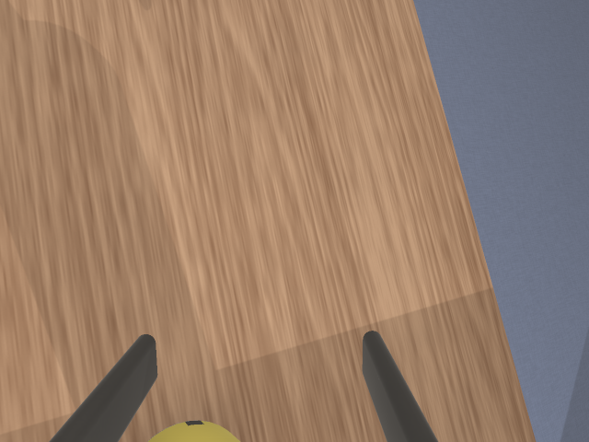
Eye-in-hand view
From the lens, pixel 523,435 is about twelve inches away.
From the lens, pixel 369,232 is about twelve inches away.
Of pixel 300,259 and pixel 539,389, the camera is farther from pixel 539,389.
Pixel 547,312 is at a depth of fifty-two inches.
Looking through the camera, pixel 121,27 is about ten inches away.
